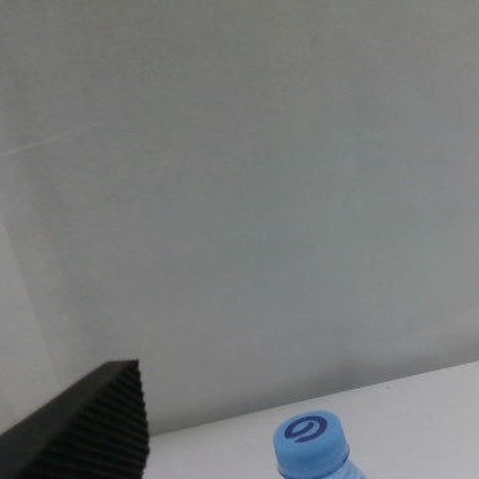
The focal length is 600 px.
planar fingertip move to the bottle located at <306, 431> ... Left by 1.7 cm, then down by 10.3 cm
tool tip to the bottle located at <306, 431> along axis ... 12.6 cm
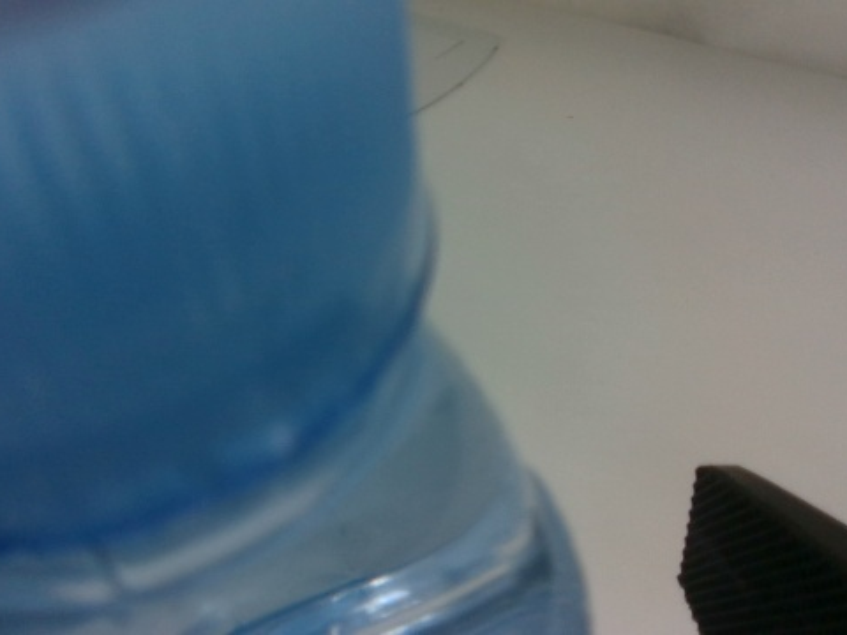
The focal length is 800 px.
tool tip to the bottle located at <133, 404> along axis ... 12.0 cm
